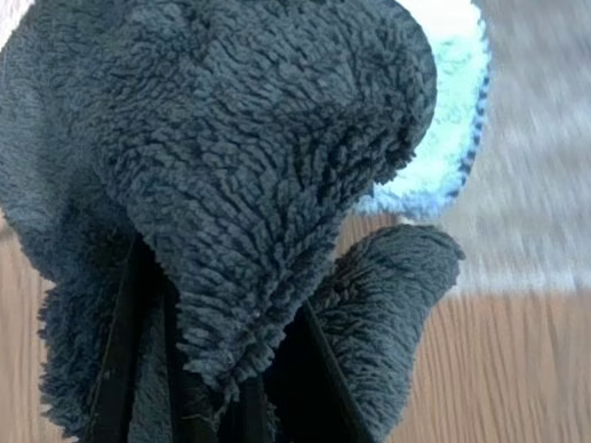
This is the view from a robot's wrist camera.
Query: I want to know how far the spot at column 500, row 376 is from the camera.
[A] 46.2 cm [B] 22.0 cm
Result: A
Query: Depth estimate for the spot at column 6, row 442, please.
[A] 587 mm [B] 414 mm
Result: B
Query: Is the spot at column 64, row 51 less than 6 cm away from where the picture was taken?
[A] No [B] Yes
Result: A
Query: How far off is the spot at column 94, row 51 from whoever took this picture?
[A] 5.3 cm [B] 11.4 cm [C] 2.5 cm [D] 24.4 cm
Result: B
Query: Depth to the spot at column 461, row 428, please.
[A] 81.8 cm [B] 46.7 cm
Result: B
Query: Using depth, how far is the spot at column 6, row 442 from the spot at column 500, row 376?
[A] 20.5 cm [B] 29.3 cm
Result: B
